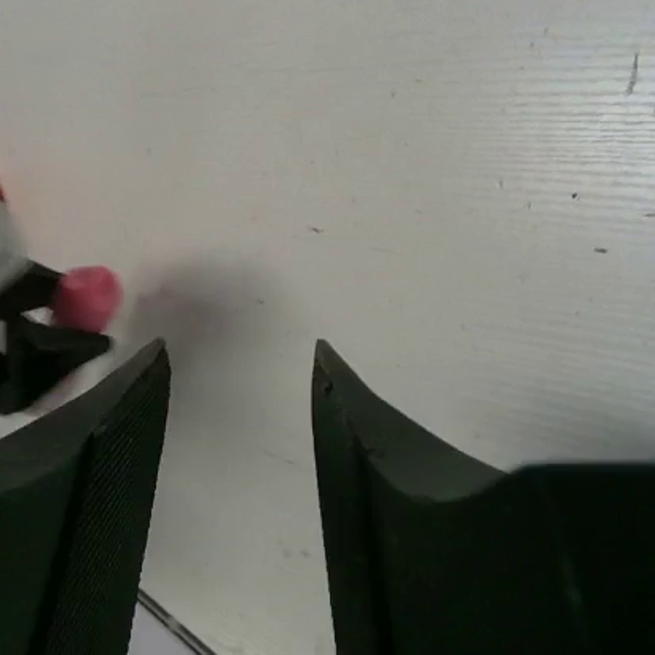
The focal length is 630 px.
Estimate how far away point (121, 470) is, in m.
0.10
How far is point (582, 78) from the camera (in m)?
0.25
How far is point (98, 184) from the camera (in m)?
0.53
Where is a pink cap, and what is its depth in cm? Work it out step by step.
Position in the image: (86, 300)
Edges: (57, 290), (120, 303)
Size in the image = sqrt((120 - 57)^2 + (303 - 290)^2) = 64 px
True size ≈ 4.2 cm
Depth = focal length * true size / size in the image = 630 * 4.2 / 64 = 41.3 cm
